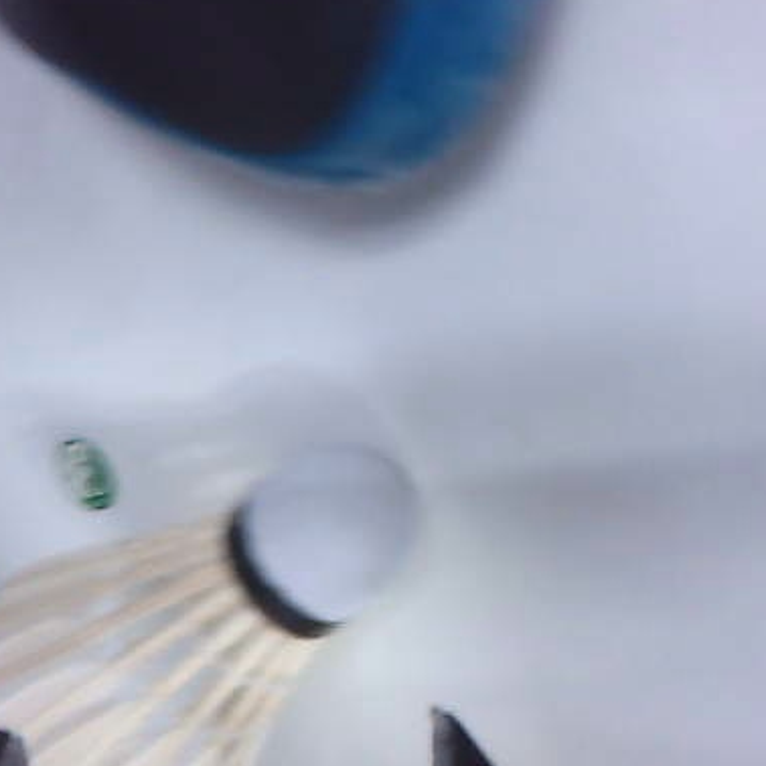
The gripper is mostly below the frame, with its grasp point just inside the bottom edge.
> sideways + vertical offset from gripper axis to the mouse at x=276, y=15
The gripper should go 6 millimeters to the right and 68 millimeters up.
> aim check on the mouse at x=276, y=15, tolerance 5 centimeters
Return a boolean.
False
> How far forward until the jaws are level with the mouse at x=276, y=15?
Close to 25 millimeters.
